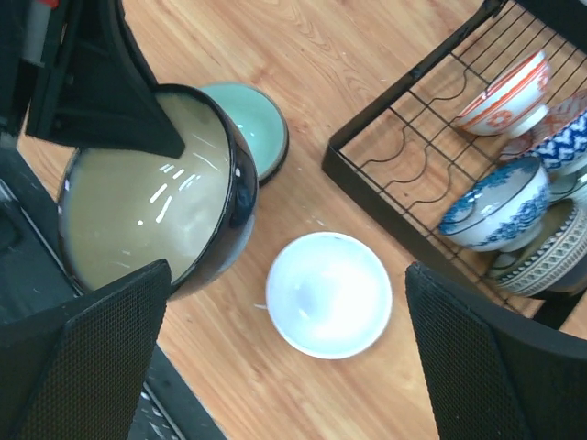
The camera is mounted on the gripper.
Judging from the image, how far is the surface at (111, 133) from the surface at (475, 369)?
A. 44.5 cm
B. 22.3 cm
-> B
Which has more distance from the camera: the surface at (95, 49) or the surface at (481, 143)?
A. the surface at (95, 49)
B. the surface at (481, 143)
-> B
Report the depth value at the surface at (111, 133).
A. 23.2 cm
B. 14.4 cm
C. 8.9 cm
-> A
